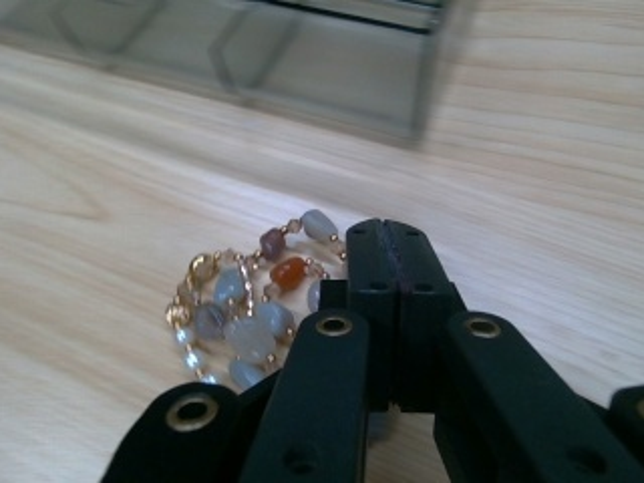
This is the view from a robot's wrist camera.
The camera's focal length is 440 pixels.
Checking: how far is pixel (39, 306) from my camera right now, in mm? 122 mm, roughly.
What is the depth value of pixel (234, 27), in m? Somewhere near 0.171 m.
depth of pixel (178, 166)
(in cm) Close to 14.1 cm.
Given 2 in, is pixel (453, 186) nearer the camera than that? no
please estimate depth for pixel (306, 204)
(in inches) That's 5.1 in.
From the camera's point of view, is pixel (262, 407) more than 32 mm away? yes
